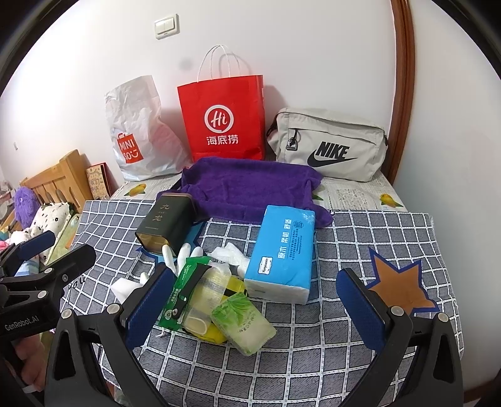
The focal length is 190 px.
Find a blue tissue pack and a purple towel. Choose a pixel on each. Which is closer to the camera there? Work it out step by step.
Blue tissue pack: at (279, 270), depth ≈ 24.4 cm
Purple towel: at (228, 188), depth ≈ 48.7 cm
Comparison: 24.4 < 48.7
Answer: blue tissue pack
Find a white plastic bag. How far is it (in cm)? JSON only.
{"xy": [147, 149], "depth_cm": 47.1}
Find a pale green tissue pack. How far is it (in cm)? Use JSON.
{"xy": [237, 318], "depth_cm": 21.4}
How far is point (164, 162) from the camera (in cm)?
53.1
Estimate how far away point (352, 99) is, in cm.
51.1
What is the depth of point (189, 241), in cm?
36.9
